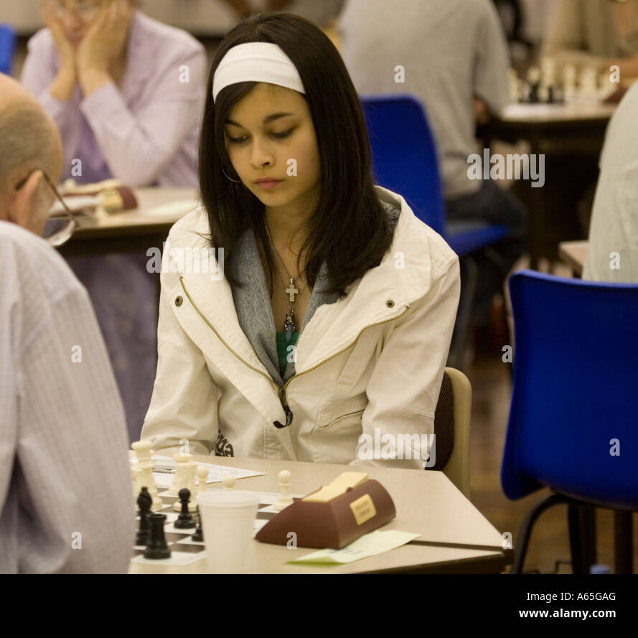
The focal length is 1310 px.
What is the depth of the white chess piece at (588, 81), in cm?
617.6
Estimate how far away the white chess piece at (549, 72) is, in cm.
635.5
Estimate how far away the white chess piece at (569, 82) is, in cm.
623.4
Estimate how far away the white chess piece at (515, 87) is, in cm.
629.3
